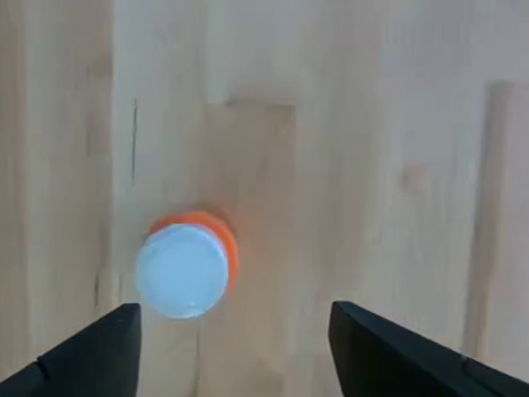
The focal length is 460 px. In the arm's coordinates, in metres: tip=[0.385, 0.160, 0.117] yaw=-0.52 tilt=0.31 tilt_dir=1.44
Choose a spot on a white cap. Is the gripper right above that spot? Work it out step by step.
White cap: at (182, 259)
Spot straight below the gripper: (253, 266)
Offset right in the picture: about -0.019 m
Offset up in the picture: about 0.013 m
Picture right, in the arm's axes = (cos(yaw), sin(yaw)) = (cos(-0.52), sin(-0.52)) = (0.868, -0.497)
Picture up, in the arm's axes = (-sin(yaw), cos(yaw)) = (0.497, 0.868)
Move = offset right * picture right + offset up * picture up = -0.019 * (0.868, -0.497) + 0.013 * (0.497, 0.868) = (-0.010, 0.021) m
Goal = tip + move = (0.385, 0.160) + (-0.010, 0.021) = (0.375, 0.181) m
Distance to move = sqrt((-0.010)^2 + 0.021^2) = 0.023 m
Lined up (within 0.02 m)? 0.023 >= 0.02, so no
